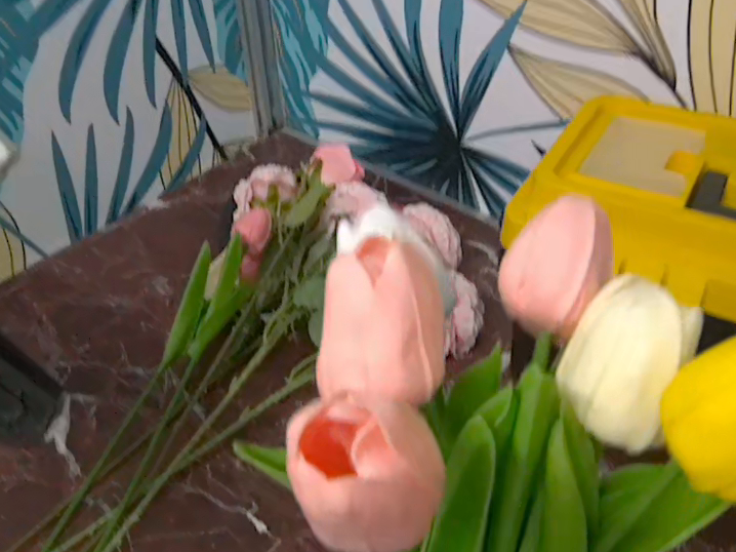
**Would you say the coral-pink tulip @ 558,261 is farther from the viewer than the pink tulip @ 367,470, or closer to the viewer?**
farther

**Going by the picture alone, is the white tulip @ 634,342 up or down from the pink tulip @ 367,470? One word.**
up

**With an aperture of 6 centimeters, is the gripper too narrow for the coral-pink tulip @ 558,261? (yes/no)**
no

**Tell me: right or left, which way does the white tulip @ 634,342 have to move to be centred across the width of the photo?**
left

